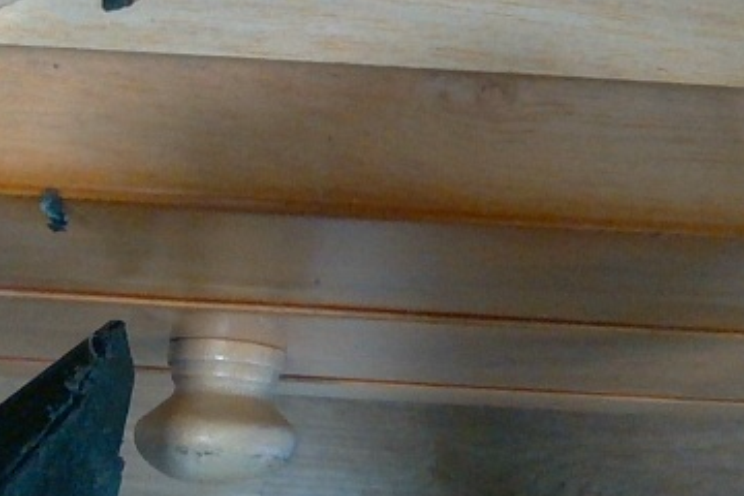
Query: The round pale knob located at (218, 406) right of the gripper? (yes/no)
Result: No.
